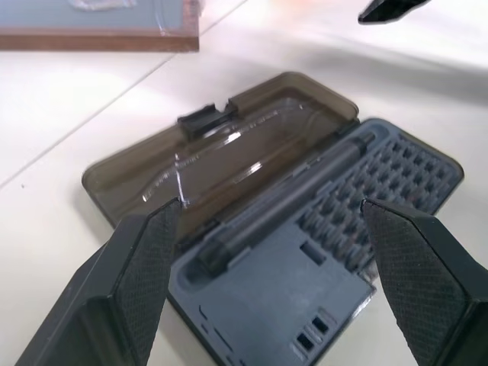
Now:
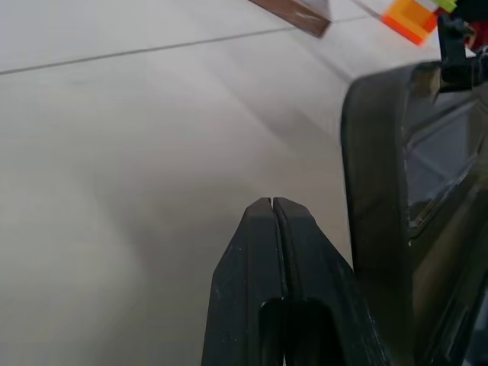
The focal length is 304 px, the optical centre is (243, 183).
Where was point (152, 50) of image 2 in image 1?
[68, 138]
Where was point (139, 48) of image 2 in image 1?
[59, 141]
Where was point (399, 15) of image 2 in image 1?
out of view
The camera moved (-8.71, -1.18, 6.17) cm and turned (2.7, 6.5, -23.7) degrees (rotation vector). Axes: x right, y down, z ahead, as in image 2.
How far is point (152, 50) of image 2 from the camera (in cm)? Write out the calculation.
Match in image 1: (68, 138)
Lens distortion: small
With the camera's turn undone = (68, 138) rotated by (-2.7, -6.5, 23.7) degrees = (55, 72)
Parallax in x = 55 − 152 = -97 px
Pixels from centre = 55 − 243 = -188 px
Depth = (focal length × move right − pixels from centre × move ahead) / parallax = (304 × (-8.71) − (-188) × 6.17) / (-97) = (-2647.84 − (-1159.96)) / (-97) = -1487.88 / (-97) = 15.3 cm
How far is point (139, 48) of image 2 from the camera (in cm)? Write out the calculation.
Match in image 1: (59, 141)
Lens distortion: small
With the camera's turn undone = (59, 141) rotated by (-2.7, -6.5, 23.7) degrees = (44, 71)
Parallax in x = 44 − 139 = -95 px
Pixels from centre = 44 − 243 = -199 px
Depth = (focal length × move right − pixels from centre × move ahead) / parallax = (304 × (-8.71) − (-199) × 6.17) / (-95) = (-2647.84 − (-1227.83)) / (-95) = -1420.01 / (-95) = 14.9 cm
